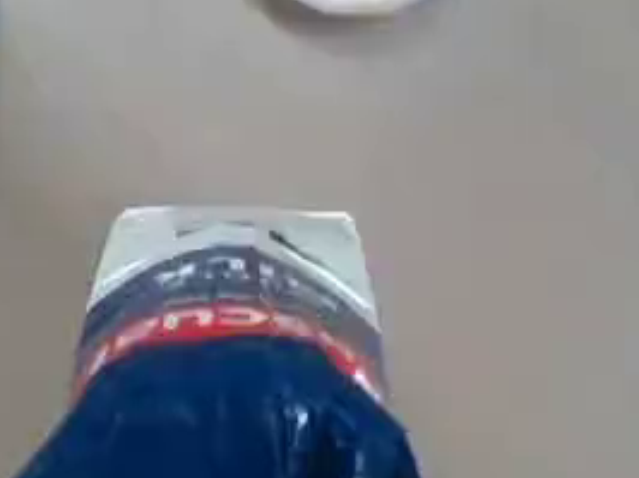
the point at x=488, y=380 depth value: 0.537 metres
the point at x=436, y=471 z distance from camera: 0.543 metres
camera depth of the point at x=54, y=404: 0.515 metres
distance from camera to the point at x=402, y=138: 0.509 metres
